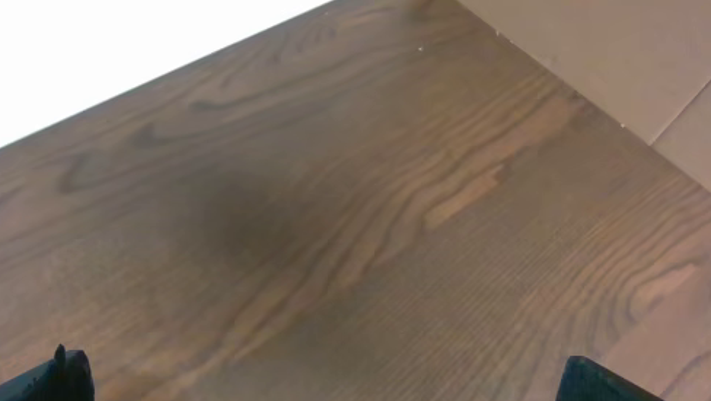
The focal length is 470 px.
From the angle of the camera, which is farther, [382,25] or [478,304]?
[382,25]

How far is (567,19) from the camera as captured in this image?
1.877 feet

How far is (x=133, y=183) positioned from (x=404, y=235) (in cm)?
28.7

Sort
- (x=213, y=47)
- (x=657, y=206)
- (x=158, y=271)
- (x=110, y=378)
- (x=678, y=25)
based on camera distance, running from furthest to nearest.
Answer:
(x=213, y=47) > (x=657, y=206) > (x=678, y=25) > (x=158, y=271) > (x=110, y=378)

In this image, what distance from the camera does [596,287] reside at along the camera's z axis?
459 mm

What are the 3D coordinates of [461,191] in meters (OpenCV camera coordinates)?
(0.111, -0.009, 0.510)

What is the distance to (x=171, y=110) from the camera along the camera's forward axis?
1.777 feet

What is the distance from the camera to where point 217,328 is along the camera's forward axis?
1.336 ft

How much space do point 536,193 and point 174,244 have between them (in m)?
0.378

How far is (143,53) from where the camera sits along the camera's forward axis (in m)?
0.539

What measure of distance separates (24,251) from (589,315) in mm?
537

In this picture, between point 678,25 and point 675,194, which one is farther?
point 675,194

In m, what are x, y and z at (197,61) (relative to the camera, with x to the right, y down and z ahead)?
(-0.200, -0.174, 0.589)

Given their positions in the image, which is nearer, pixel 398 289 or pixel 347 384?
pixel 347 384

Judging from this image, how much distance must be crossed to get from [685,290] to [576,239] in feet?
0.347

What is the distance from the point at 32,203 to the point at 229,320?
0.246 meters

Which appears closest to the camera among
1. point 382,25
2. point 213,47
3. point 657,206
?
point 657,206

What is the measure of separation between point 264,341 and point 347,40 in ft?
1.345

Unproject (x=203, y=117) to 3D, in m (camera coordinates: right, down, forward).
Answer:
(-0.177, -0.096, 0.540)

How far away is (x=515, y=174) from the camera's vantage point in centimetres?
52.8

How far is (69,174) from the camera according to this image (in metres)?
0.483

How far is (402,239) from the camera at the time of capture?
472 millimetres

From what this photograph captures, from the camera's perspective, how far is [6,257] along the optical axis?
0.426 metres
